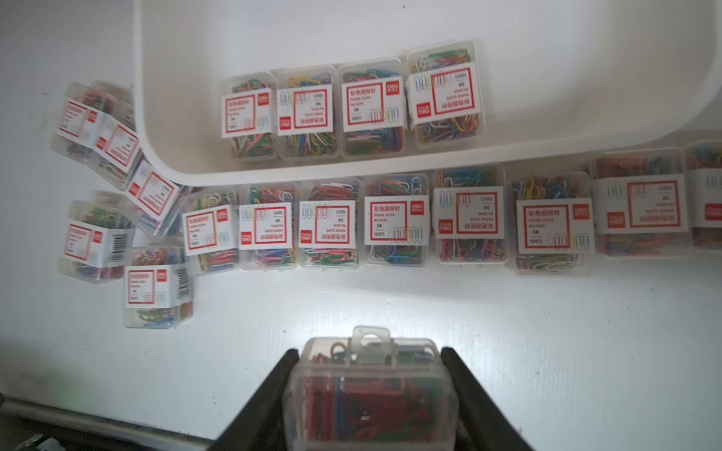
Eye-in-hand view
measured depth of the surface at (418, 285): 8.4 inches.
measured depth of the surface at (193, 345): 9.7 inches.
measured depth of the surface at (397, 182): 7.8 inches.
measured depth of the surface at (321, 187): 8.2 inches.
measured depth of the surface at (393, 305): 8.5 inches.
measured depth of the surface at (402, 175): 7.8 inches.
